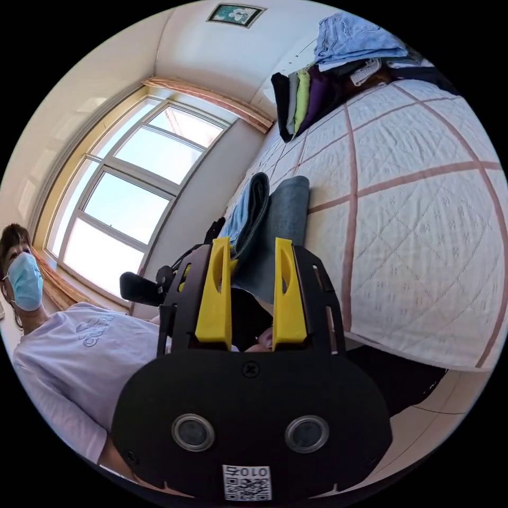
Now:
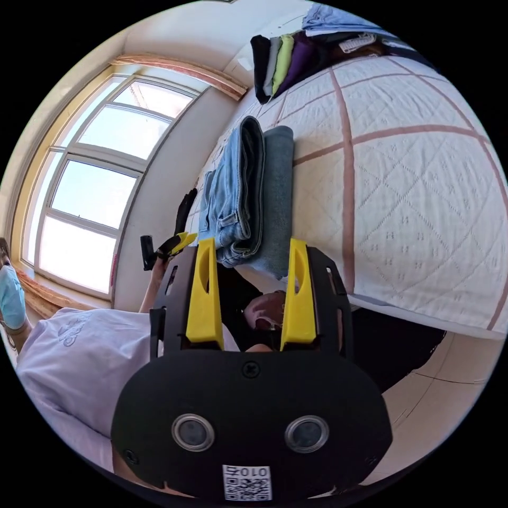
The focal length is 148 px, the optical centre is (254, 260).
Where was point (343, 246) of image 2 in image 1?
[342, 292]
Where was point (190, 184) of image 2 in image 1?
[218, 212]
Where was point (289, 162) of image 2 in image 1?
[303, 210]
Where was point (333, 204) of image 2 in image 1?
[336, 254]
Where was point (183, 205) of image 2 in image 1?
[211, 231]
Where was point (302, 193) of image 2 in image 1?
[312, 241]
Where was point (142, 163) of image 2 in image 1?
[175, 187]
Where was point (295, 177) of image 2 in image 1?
[308, 224]
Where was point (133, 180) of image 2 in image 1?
[166, 202]
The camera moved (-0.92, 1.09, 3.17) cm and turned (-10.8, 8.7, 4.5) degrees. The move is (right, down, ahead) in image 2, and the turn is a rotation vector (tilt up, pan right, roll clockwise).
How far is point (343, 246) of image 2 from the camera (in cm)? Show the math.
Match in image 1: (342, 292)
Lens distortion: too large to triangulate
Depth by eye ≈ 11.4 cm
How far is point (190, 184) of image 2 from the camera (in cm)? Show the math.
Match in image 1: (218, 212)
Lens distortion: too large to triangulate
Depth by eye ≈ 107.2 cm
